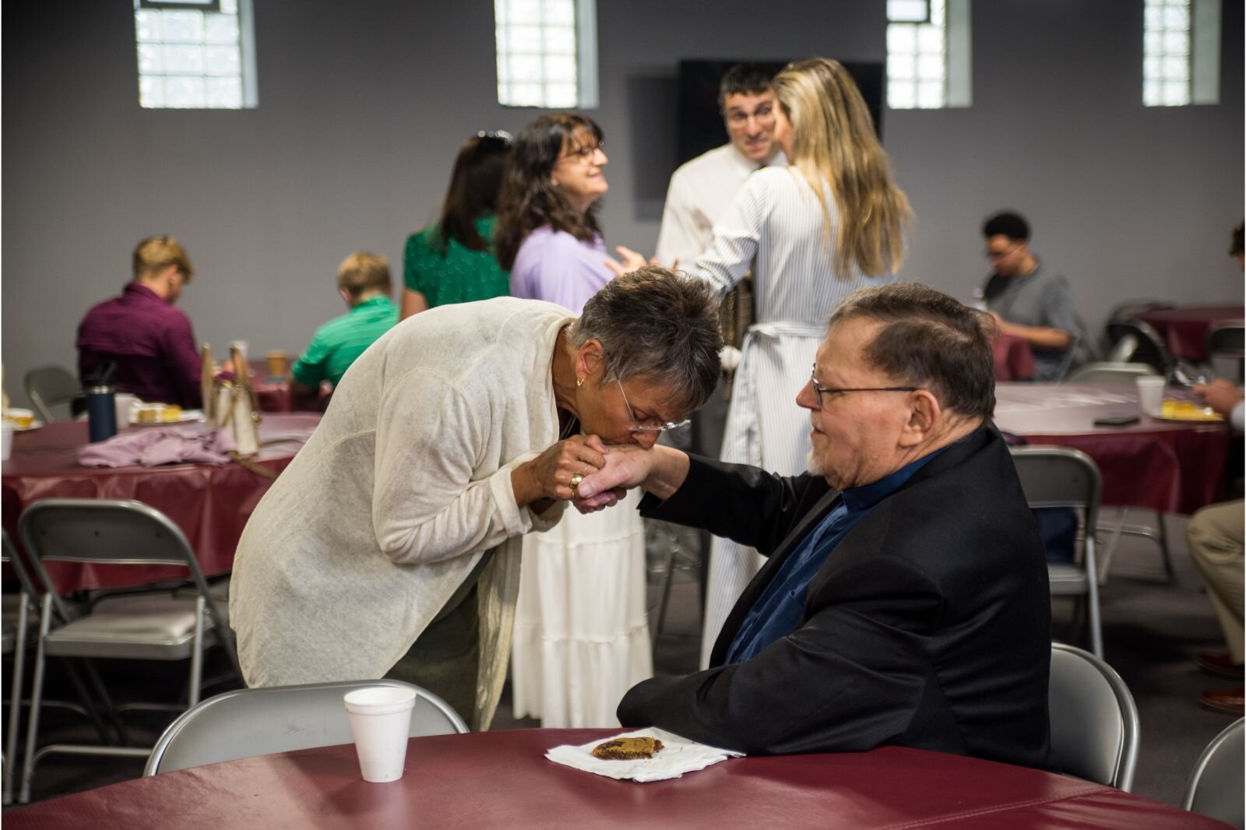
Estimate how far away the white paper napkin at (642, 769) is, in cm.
145.7
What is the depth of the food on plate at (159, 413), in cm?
450.0
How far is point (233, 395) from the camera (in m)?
3.863
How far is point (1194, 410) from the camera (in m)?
4.070
